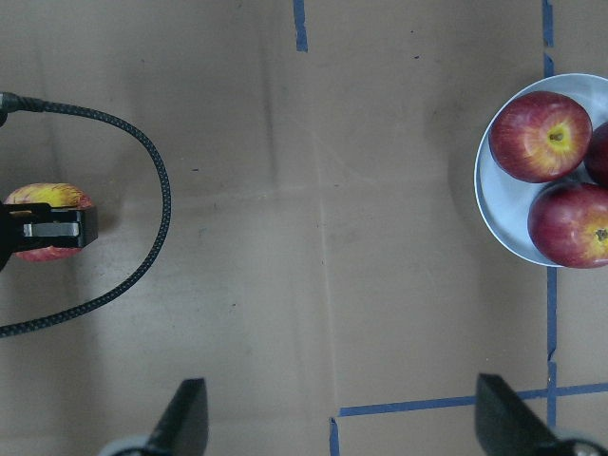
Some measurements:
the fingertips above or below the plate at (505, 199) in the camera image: Below.
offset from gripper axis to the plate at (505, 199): Right: 18.4 cm, then up: 6.1 cm.
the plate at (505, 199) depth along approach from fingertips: 28.0 cm.
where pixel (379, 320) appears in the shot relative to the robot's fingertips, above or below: Above.
